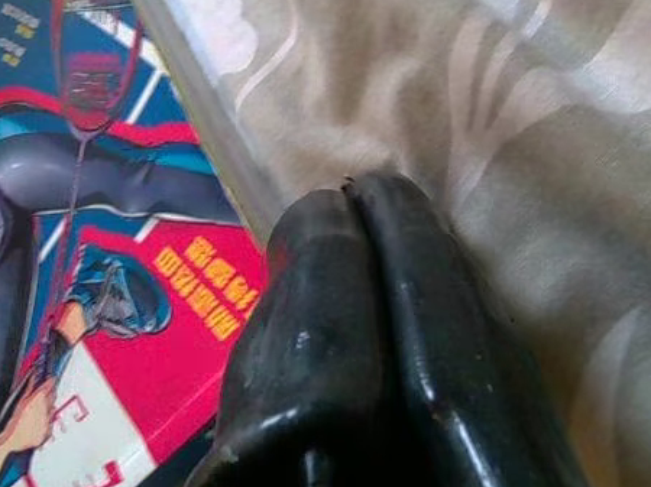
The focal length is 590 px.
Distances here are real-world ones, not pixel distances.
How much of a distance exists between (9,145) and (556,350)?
0.163m

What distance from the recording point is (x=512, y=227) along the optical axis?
87 millimetres

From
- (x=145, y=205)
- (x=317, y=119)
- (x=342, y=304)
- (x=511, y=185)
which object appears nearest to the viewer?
(x=342, y=304)

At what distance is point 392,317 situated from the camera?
70 mm

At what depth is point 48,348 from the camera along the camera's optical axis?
0.157 m

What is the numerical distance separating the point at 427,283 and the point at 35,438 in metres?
0.129

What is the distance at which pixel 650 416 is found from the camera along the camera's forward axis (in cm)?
7.7

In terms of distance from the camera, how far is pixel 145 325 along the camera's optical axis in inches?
5.14

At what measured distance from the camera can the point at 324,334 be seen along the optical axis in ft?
0.196

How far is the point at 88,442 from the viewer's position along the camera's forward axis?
14.1cm

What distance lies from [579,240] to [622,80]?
2.3 centimetres

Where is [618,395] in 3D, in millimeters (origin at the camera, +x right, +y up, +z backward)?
(41, -21, -79)

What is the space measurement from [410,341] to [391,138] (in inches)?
1.78

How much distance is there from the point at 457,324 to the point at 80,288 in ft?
0.364

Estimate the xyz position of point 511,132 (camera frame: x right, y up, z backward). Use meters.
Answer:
(0.028, 0.017, -0.086)

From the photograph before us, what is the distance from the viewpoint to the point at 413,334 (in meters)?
0.066

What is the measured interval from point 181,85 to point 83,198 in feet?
0.146

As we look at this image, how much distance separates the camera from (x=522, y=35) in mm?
83

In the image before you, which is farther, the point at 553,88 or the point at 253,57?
the point at 253,57

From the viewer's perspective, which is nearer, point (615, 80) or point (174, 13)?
point (615, 80)

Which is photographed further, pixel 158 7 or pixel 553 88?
pixel 158 7

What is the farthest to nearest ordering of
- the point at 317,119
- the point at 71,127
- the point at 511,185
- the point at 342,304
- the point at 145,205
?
the point at 71,127
the point at 145,205
the point at 317,119
the point at 511,185
the point at 342,304

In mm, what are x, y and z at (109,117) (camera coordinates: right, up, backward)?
(-54, 31, -144)
